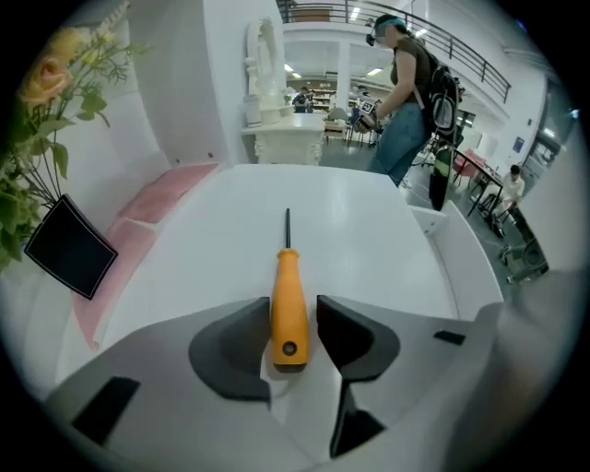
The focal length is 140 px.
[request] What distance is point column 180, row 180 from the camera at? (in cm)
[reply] 25cm.
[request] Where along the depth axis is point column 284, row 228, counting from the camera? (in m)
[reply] 0.17m.
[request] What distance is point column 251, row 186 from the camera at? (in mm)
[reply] 233mm.
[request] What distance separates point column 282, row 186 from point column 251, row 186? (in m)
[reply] 0.06m.
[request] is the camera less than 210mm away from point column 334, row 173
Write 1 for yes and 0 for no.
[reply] 0
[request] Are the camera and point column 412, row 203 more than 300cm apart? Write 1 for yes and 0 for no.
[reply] 0
